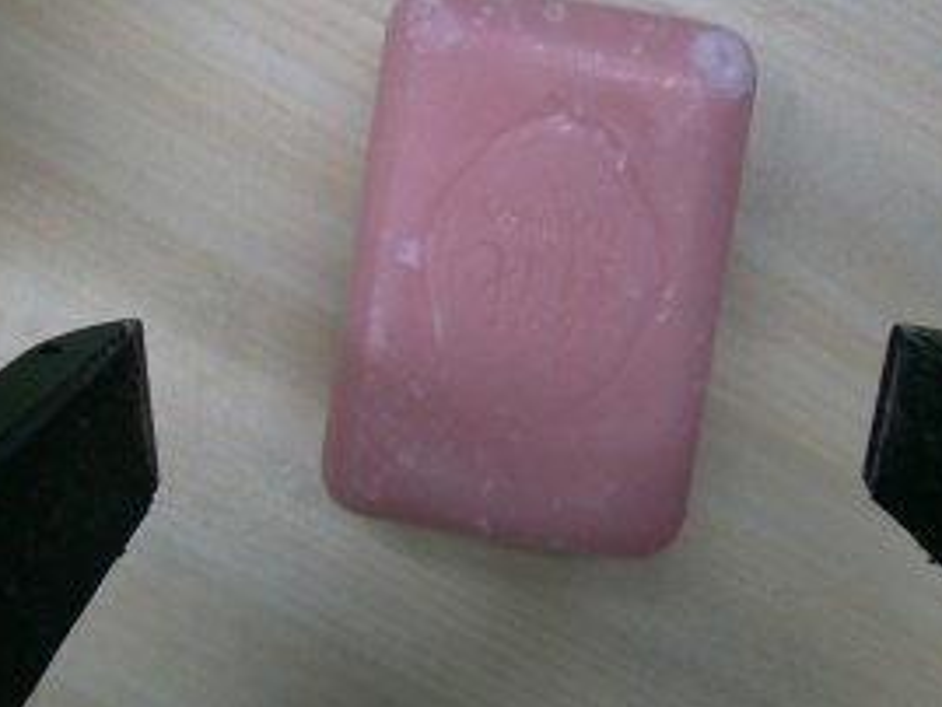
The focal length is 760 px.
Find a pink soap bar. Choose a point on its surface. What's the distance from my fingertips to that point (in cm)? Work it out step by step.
Where the fingertips would meet: pixel (503, 344), depth ≈ 11.2 cm
Pink soap bar: pixel (555, 155), depth ≈ 10.5 cm
Ahead = object depth - fingertip depth = 10.5 - 11.2 = -0.7 cm
Right of the fingertips ≈ 0.7 cm
Down from the fingertips ≈ -2.6 cm
Distance = √(ahead² + right² + down²) = √((-0.7)² + 0.7² + (-2.6)²) = 2.8 cm
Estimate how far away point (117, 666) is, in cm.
13.5
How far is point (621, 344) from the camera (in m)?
0.106
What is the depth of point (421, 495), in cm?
10.6
